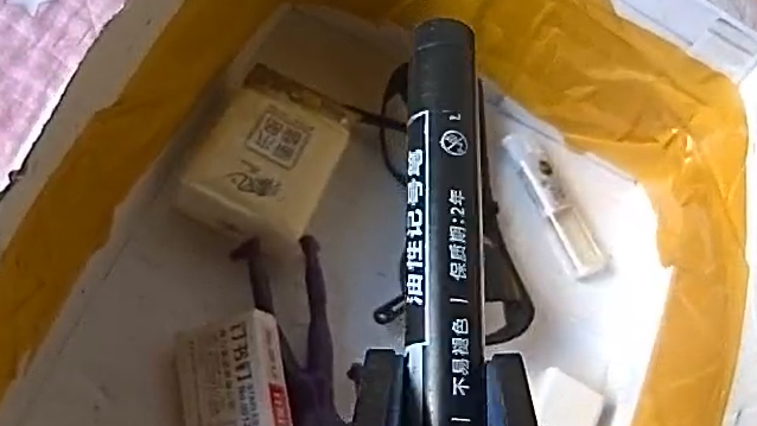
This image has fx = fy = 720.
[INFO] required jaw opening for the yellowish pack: 0.054 m
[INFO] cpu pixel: cpu not found
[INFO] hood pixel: not in the image
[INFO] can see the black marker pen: YES
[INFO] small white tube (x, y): x=555, y=207
